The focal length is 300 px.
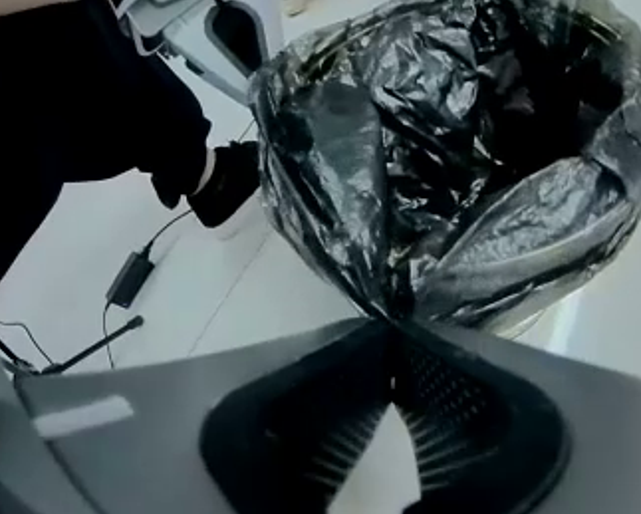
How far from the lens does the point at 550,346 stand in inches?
11.78

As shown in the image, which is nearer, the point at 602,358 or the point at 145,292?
the point at 602,358

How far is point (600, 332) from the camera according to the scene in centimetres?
27.2

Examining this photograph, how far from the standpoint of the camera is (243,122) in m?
0.763

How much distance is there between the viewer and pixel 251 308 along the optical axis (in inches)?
20.33

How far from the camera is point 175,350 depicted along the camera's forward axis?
1.821 feet

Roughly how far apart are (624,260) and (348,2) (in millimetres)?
1230

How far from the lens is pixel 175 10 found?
0.568 ft

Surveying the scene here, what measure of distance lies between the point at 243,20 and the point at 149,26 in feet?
0.257

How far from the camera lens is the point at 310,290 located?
0.479 m

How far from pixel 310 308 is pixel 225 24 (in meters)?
0.380

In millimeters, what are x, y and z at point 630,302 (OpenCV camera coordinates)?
(372, 88, 259)

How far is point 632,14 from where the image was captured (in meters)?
0.334

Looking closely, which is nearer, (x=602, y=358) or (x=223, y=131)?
(x=602, y=358)

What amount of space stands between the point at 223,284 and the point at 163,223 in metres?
0.286

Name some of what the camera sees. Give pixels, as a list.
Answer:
- bag (455, 153)

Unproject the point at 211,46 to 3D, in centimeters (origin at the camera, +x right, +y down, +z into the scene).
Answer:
(-9.5, -15.6, 19.8)
